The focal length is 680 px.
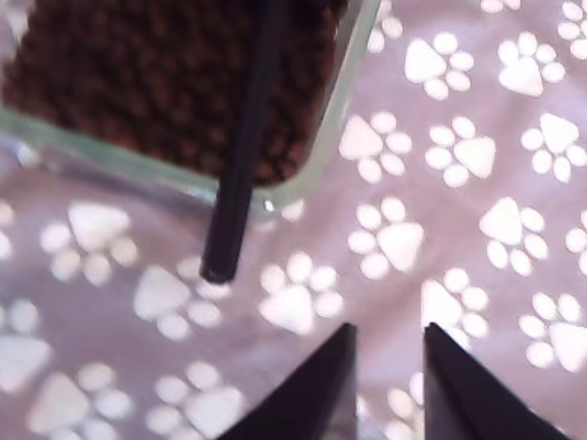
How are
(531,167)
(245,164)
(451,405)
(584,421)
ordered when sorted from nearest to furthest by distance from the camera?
(451,405), (245,164), (584,421), (531,167)

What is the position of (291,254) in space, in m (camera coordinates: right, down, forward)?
(-0.001, 0.014, 0.277)

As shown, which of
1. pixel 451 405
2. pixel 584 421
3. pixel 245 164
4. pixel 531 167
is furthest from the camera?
pixel 531 167

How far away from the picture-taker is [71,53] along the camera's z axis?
0.808 feet

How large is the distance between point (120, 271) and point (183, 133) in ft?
0.21

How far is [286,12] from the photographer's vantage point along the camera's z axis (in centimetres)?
25.0

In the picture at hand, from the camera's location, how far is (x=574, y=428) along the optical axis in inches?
10.42

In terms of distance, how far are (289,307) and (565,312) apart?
0.379ft

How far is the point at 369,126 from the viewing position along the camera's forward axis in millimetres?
296

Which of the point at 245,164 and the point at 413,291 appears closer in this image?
the point at 245,164

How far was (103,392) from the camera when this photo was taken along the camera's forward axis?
25.7 cm

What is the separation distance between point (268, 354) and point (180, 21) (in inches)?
5.06

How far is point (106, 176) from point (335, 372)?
0.19 m

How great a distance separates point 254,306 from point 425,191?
87mm

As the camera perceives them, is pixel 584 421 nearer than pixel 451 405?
No

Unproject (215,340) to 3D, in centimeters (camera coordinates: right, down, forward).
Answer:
(-2.9, 4.5, 26.4)

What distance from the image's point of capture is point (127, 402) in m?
0.26

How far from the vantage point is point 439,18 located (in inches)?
12.36

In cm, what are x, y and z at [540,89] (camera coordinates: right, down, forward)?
(11.5, -6.1, 30.7)

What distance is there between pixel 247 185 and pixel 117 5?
0.303ft

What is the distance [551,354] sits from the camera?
0.896ft

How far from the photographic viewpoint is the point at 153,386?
0.26m

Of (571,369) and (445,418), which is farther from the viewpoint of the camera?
(571,369)
